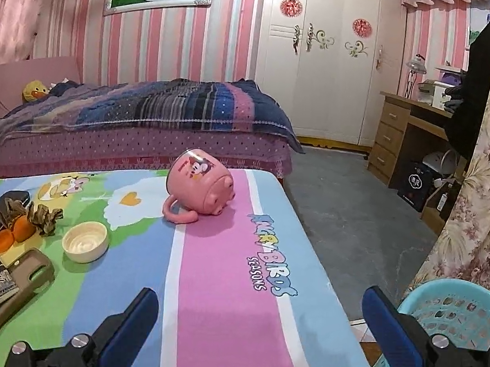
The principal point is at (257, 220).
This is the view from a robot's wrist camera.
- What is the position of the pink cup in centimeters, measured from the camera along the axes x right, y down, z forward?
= [-7.3, -2.4, 30.4]
